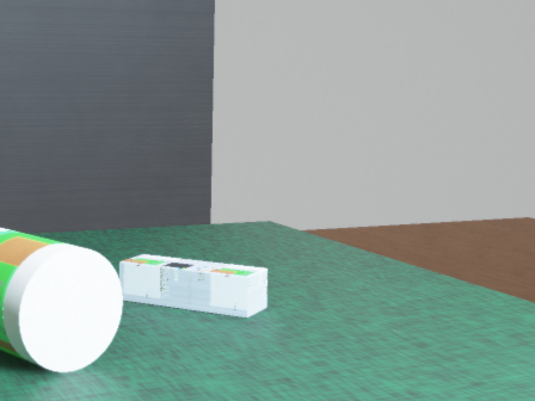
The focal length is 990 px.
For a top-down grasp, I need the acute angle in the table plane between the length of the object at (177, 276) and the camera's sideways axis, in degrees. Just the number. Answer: 23
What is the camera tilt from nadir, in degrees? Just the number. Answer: 83
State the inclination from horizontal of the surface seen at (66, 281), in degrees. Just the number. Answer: 90
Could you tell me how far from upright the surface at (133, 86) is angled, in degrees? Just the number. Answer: 0
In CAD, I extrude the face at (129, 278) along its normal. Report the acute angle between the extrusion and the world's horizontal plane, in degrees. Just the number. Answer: 0
